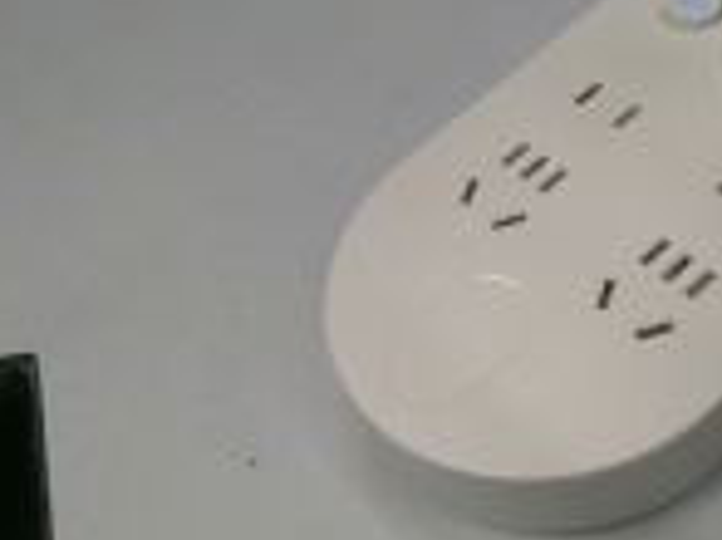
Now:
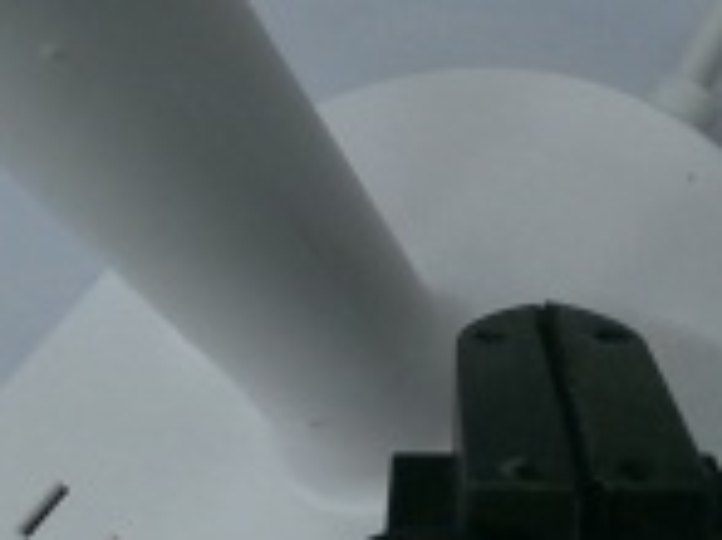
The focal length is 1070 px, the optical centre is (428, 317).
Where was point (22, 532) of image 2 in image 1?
[577, 101]
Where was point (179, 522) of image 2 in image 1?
[674, 100]
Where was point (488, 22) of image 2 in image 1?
out of view
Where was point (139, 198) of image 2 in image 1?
out of view
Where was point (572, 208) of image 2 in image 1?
out of view
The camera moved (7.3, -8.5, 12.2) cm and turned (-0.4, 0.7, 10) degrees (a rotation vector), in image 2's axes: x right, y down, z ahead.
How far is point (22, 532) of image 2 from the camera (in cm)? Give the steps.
Same point in image 1: (577, 101)
Lens distortion: small
With the camera's turn undone = (577, 101) rotated by (0.4, -0.7, -10) degrees = (524, 72)
Parallax in x = 524 - 22 = 502 px
Pixels from centre = 524 - 428 = 96 px
Depth = (focal length · move right - pixels from centre · move ahead) / parallax = (1070 · 7.3 - 96 · 12.2) / 502 = (7811 - 1171.2) / 502 = 6639.8 / 502 = 13.2 cm
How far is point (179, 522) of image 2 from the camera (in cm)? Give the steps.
Same point in image 1: (674, 100)
Lens distortion: small
With the camera's turn undone = (674, 100) rotated by (0.4, -0.7, -10) degrees = (619, 55)
Parallax in y = 55 - 522 = -467 px
Pixels from centre = 55 - 317 = -262 px
Depth = (focal length · move down - pixels from centre · move ahead) / parallax = (1070 · (-8.5) - (-262) · 12.2) / (-467) = (-9095 - (-3196.4)) / (-467) = -5898.6 / (-467) = 12.6 cm
